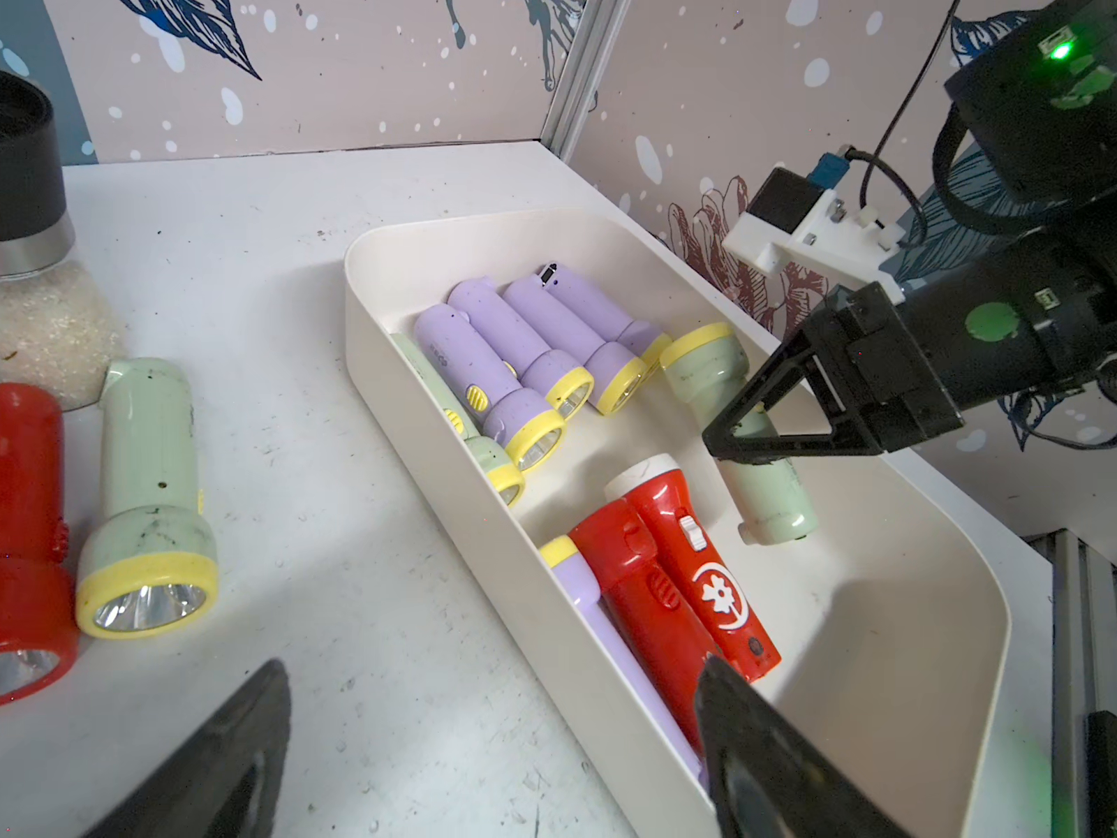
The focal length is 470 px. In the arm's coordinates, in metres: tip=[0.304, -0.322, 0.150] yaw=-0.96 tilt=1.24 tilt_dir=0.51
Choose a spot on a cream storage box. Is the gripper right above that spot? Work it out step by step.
Cream storage box: pixel (475, 552)
Spot straight below the gripper: (389, 779)
Gap right in the image ≈ 0.027 m
Gap up in the image ≈ 0.084 m
Image right, in the arm's axes = (cos(yaw), sin(yaw)) = (cos(-0.96), sin(-0.96)) = (0.574, -0.819)
Image up, in the arm's axes = (-sin(yaw), cos(yaw)) = (0.819, 0.574)
Move = gap right × image right + gap up × image up = 0.027 × (0.574, -0.819) + 0.084 × (0.819, 0.574) = (0.084, 0.026) m
New position = tip + move = (0.304, -0.322) + (0.084, 0.026) = (0.388, -0.296) m
Distance to move = √(0.084² + 0.026²) = 0.088 m
Lined up (within 0.02 m)? 0.088 ≥ 0.02, so no
